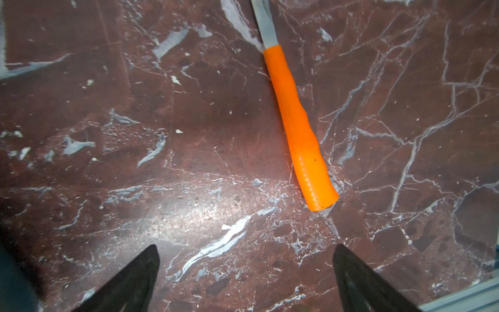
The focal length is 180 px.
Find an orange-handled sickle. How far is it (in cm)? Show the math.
Pixel: (310, 169)
Endpoints: (265, 49), (325, 208)
Size in the image = √((325 − 265)² + (208 − 49)²) = 170 px
Real size ≈ 14.3 cm
Depth = focal length × real size / size in the image = 180 × 14.3 / 170 = 15.1 cm
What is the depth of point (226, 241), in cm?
18.6
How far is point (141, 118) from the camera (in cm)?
15.0
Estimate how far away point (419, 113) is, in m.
0.187
